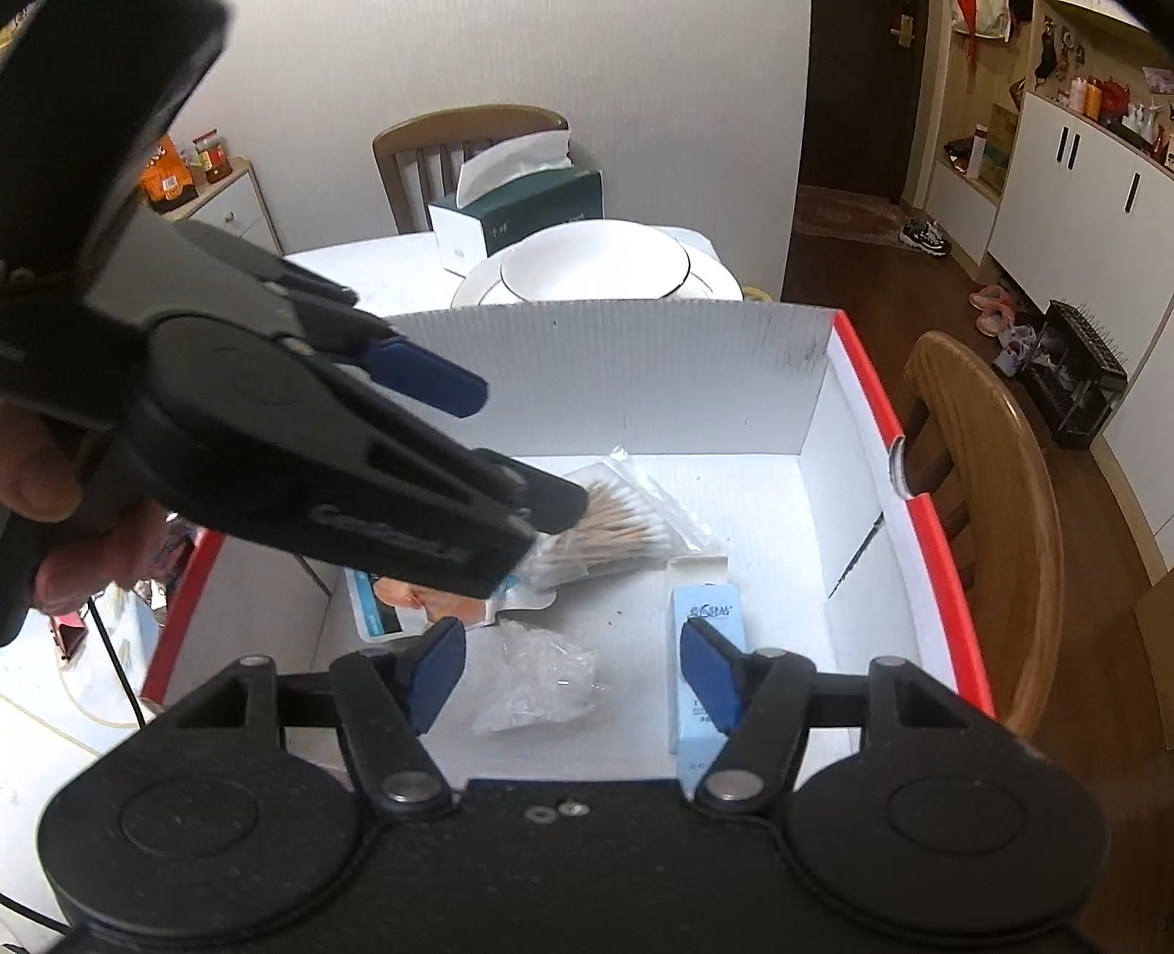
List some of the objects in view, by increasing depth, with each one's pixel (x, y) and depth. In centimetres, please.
- light blue box: [696, 743]; 19.7 cm
- clear plastic bag: [544, 676]; 22.9 cm
- wooden chair: [1013, 580]; 24.7 cm
- clear plastic bag: [629, 522]; 27.3 cm
- white cardboard box: [774, 425]; 30.0 cm
- white plate: [602, 259]; 34.3 cm
- white plate: [708, 278]; 36.9 cm
- green tissue box: [520, 208]; 42.5 cm
- orange snack bag: [167, 183]; 81.6 cm
- glass jar: [210, 148]; 87.5 cm
- wooden chair: [475, 128]; 93.1 cm
- pink slipper: [996, 316]; 157.2 cm
- pink slipper: [991, 295]; 163.6 cm

